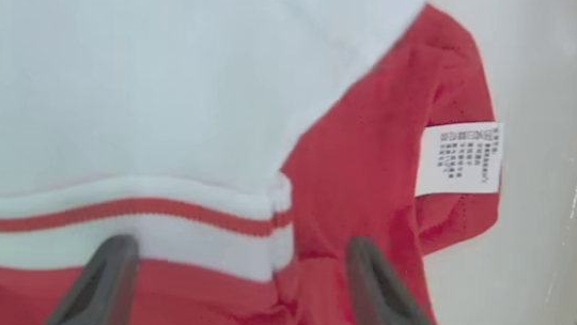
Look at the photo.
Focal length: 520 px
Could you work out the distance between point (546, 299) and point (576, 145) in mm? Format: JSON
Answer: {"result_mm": 64}
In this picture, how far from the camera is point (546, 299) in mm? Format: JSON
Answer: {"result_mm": 219}
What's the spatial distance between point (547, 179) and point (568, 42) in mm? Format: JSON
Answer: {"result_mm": 56}
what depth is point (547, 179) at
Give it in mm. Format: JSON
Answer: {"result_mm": 230}
